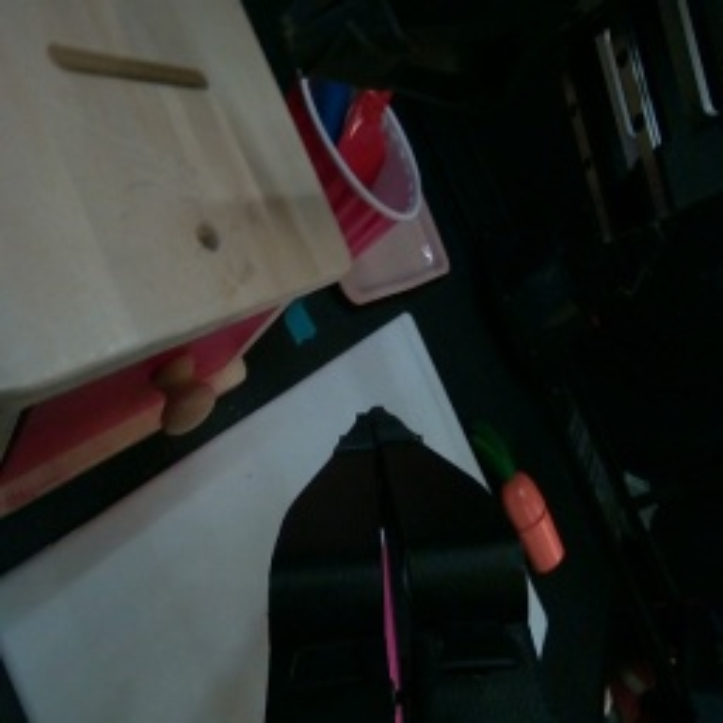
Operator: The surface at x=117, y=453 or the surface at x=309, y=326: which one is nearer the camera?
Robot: surface at x=117, y=453
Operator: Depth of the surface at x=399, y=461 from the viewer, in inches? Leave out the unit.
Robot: 4.3
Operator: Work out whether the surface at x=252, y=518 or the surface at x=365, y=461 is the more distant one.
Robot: surface at x=252, y=518
